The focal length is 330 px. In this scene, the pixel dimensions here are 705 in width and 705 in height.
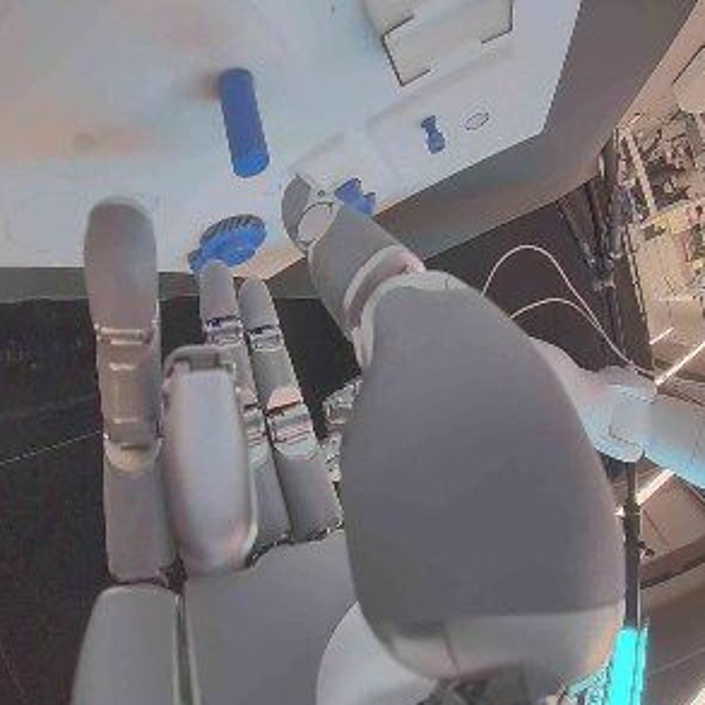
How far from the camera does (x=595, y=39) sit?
160 mm

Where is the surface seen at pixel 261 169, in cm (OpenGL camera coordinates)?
(-3.8, 6.1, -12.4)

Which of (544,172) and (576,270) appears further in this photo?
(576,270)

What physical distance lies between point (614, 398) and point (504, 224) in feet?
1.368

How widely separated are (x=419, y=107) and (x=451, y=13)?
0.279 ft

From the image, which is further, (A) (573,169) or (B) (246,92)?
(A) (573,169)

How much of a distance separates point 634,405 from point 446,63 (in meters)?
0.478

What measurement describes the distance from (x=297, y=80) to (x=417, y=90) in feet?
0.264

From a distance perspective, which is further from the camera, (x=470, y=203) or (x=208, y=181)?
(x=470, y=203)

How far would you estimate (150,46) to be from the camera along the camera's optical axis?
0.316ft

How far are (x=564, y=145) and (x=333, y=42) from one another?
36.9 cm

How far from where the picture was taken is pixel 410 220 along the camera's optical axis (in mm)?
434

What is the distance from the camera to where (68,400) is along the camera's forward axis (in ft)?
1.700

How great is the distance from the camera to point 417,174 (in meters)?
0.304

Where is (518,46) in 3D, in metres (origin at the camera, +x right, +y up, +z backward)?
(0.110, 0.162, -0.161)

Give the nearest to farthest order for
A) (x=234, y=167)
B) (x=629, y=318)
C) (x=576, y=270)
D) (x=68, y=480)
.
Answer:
(x=234, y=167) < (x=68, y=480) < (x=576, y=270) < (x=629, y=318)

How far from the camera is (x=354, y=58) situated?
0.148 meters

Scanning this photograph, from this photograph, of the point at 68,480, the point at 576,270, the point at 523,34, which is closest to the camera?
the point at 523,34

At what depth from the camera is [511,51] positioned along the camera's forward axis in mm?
165

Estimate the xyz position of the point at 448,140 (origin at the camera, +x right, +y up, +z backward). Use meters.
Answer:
(0.084, 0.148, -0.252)

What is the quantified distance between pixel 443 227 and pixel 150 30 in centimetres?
51.0

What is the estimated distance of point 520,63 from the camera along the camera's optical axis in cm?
17.8

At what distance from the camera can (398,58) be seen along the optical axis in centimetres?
13.3
